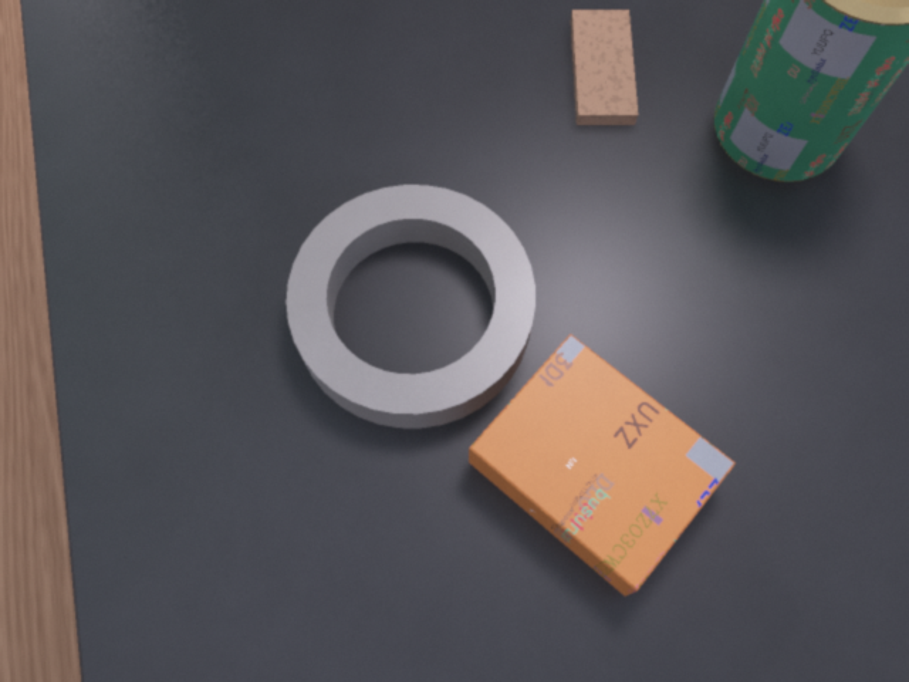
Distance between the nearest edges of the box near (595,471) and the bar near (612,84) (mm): 126
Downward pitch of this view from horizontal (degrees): 70
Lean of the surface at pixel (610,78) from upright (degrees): 90
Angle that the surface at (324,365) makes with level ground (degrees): 0
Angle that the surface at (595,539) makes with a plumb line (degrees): 90
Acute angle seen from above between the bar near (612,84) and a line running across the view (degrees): 90
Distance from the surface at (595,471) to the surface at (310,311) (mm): 142
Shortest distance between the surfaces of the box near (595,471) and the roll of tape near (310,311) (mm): 11
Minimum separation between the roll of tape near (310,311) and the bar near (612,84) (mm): 77
